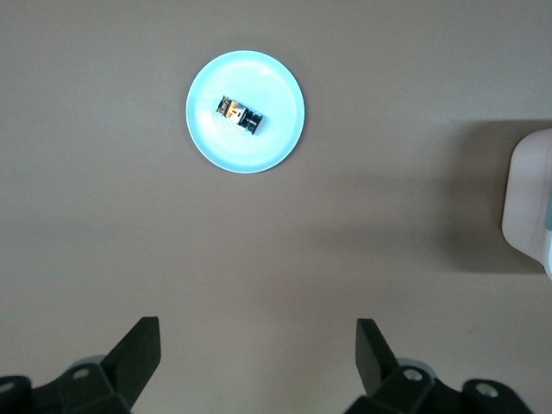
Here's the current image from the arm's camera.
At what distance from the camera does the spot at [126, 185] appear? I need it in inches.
22.1
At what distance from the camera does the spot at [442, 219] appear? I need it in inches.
22.1
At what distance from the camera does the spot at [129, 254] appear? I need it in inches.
23.1
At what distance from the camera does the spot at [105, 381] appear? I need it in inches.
4.0
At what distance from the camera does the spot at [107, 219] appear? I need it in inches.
22.6
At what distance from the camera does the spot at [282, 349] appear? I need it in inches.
24.3
